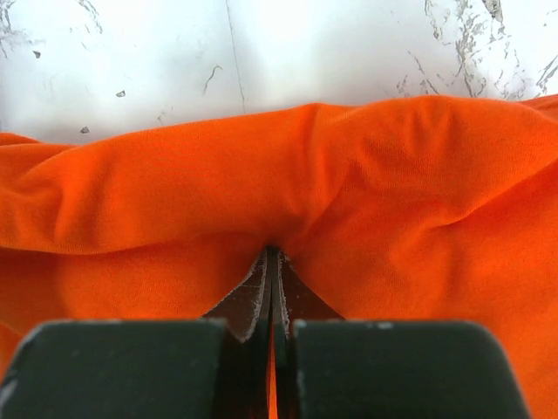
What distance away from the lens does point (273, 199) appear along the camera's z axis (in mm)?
130

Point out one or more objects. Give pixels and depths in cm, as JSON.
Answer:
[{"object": "orange shirt", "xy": [392, 175], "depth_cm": 12.8}, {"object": "counter", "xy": [262, 52], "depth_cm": 14.6}]

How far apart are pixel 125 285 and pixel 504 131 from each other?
149 mm

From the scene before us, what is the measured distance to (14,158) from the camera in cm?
12.0

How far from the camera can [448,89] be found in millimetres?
149

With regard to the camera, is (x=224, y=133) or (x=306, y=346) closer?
(x=306, y=346)

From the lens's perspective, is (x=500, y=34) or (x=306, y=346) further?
(x=500, y=34)

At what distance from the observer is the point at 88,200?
0.387ft

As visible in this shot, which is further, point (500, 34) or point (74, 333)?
point (500, 34)

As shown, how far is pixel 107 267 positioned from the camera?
131 millimetres

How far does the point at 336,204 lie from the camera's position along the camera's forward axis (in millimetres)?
133

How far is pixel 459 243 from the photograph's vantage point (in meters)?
0.13

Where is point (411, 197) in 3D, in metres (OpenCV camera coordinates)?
(0.052, -0.005, 0.130)

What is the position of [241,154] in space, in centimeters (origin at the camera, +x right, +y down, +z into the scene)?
(-1.4, -2.1, 12.8)

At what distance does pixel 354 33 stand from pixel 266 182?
78mm

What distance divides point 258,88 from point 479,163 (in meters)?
0.09

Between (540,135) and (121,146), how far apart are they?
146 millimetres

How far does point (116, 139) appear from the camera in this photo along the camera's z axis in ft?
0.40
